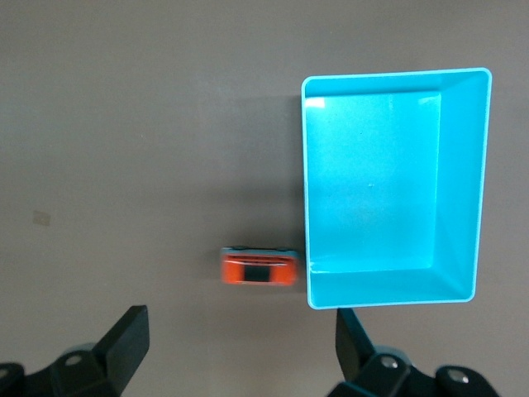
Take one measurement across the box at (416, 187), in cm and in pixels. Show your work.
True size ≈ 25.1 cm
Edge pixels: (304, 191), (483, 185)
Apparent size = √((483 − 304)² + (191 − 185)²) = 179 px
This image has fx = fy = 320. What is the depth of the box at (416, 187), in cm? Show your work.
Distance = focal length × true size ÷ apparent size = 320 × 25.1 ÷ 179 = 44.9 cm
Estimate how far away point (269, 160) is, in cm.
52.1
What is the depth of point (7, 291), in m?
0.564
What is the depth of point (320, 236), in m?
0.542
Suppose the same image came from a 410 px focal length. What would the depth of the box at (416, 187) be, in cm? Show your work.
Distance = focal length × true size ÷ apparent size = 410 × 25.1 ÷ 179 = 57.5 cm
